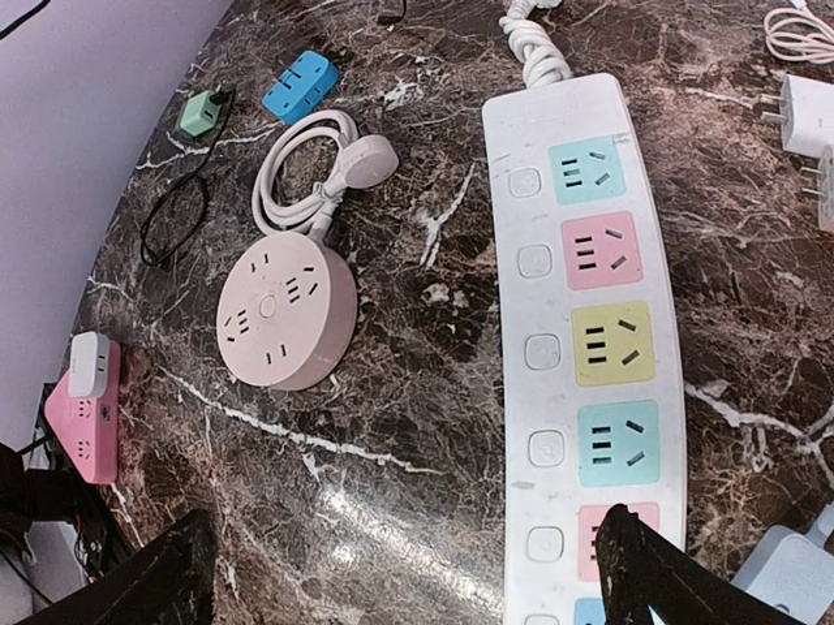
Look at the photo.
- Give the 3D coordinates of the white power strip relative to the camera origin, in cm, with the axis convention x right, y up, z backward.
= (7.8, -0.8, -17.8)
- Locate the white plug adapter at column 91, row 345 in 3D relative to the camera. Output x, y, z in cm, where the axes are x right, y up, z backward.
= (-30.5, -3.1, -36.1)
